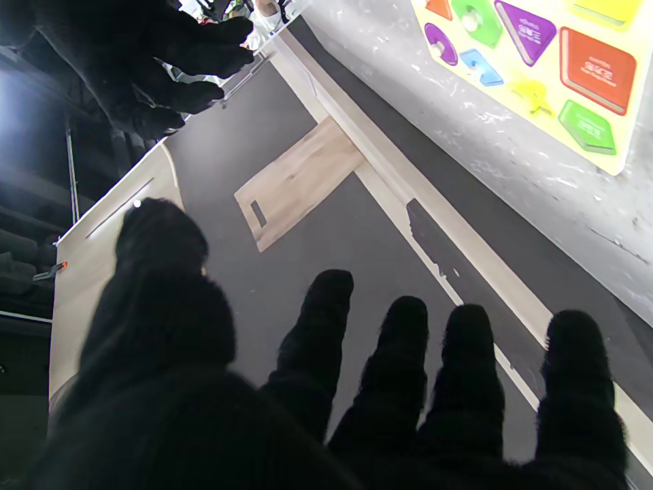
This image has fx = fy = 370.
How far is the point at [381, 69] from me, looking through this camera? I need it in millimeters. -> Approx. 519 millimeters.
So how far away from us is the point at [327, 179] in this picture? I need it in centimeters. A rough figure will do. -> Approx. 80 centimeters.
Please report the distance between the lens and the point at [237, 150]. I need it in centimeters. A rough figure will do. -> Approx. 101 centimeters.
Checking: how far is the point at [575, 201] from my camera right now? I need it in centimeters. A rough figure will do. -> Approx. 34 centimeters.
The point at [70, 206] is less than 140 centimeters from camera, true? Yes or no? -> No.
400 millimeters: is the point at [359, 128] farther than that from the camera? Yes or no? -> Yes.
